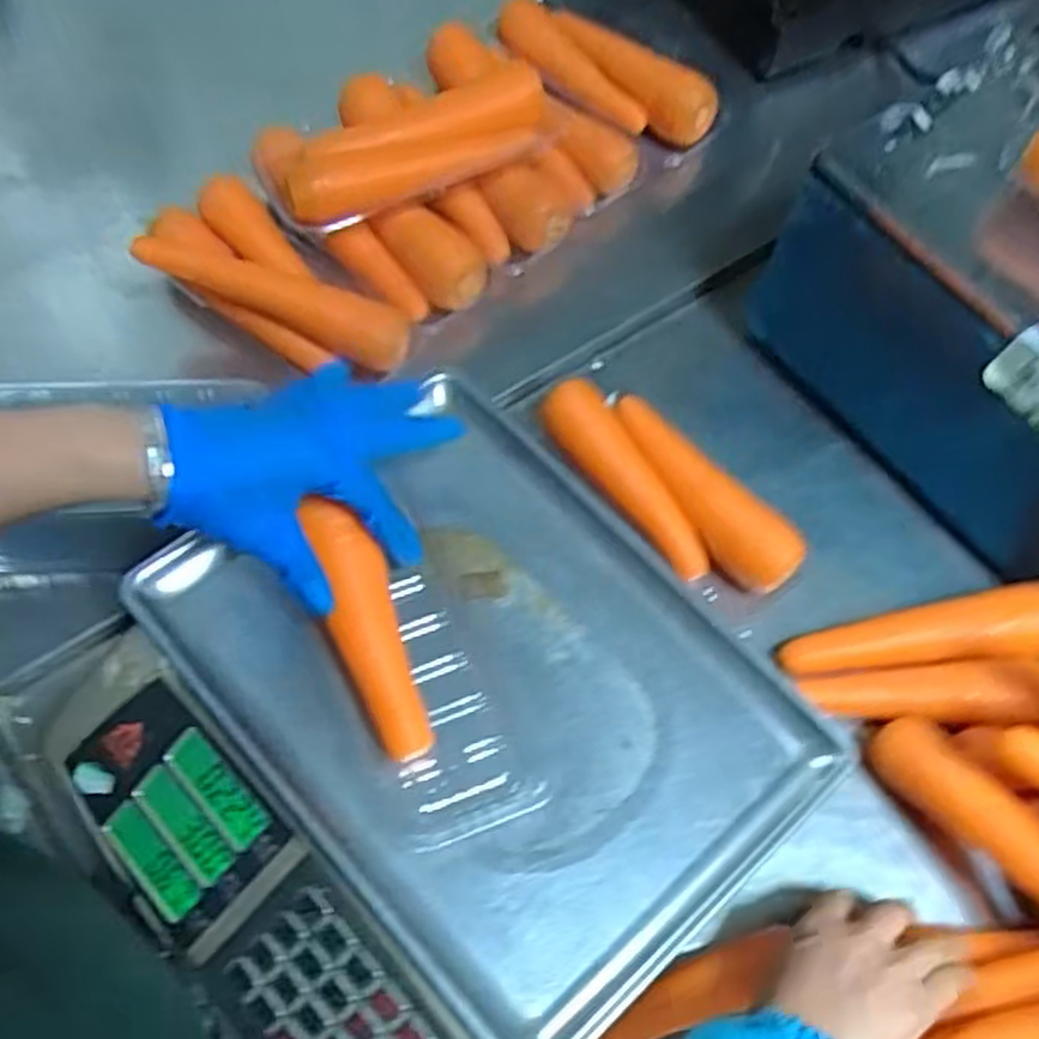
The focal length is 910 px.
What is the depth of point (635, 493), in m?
0.621
